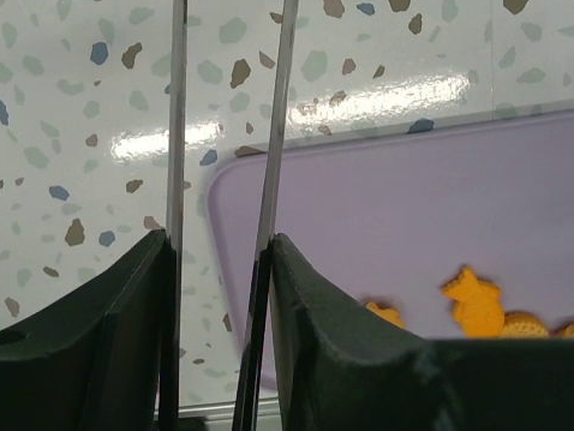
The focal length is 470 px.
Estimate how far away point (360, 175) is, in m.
0.335
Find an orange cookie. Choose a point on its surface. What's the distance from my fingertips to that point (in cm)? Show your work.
Where the fingertips would meet: at (218, 239), depth ≈ 14.8 cm
Orange cookie: at (520, 325), depth ≈ 36.3 cm
Forward = object depth - fingertip depth = 36.3 - 14.8 = 21.5 cm
Right of the fingertips ≈ 22.4 cm
Down from the fingertips ≈ 10.4 cm
Total distance = √(forward² + right² + down²) = √(21.5² + 22.4² + 10.4²) = 32.7 cm
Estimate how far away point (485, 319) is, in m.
0.355
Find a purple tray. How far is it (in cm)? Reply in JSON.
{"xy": [515, 199], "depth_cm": 33.4}
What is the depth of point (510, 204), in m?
0.335
